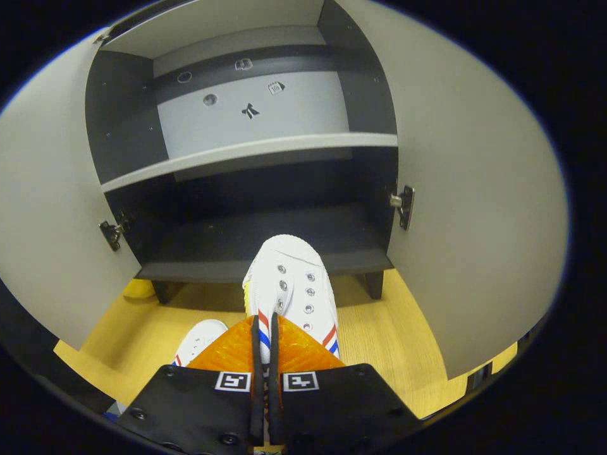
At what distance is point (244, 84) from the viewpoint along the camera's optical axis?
356 mm

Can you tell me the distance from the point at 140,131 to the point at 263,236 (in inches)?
16.29

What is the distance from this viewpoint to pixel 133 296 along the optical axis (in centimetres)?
31.9

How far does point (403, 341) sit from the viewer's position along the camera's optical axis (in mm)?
263

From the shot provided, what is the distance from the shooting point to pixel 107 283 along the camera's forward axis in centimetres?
19.4

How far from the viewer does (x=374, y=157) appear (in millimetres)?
309

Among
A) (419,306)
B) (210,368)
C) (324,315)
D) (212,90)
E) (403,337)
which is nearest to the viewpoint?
(210,368)

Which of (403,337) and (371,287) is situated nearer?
(403,337)

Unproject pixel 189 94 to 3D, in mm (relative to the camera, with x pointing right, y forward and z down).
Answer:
(-266, 343, -396)

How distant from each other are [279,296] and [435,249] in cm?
16.7

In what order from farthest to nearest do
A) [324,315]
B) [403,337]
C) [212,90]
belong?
[212,90], [403,337], [324,315]

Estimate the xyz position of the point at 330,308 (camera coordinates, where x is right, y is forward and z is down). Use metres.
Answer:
(0.024, 0.149, 0.072)

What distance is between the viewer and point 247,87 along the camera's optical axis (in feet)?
1.190

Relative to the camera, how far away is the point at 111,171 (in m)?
0.230

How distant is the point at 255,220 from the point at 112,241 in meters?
0.311

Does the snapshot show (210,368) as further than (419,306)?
No

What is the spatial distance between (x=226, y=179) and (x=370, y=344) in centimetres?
54.0

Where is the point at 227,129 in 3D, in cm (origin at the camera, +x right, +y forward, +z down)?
(-17.6, 41.8, -27.8)

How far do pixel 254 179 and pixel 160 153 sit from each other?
0.273 meters

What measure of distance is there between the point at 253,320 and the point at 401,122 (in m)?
0.269

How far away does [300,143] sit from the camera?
0.200 metres

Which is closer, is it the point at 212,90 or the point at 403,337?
the point at 403,337

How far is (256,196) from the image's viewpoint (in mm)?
526
